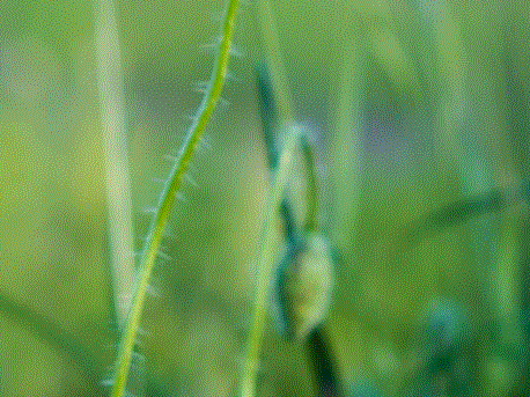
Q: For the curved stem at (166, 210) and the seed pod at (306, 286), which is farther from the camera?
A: the seed pod
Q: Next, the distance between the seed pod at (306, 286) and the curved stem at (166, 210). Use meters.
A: 0.068 m
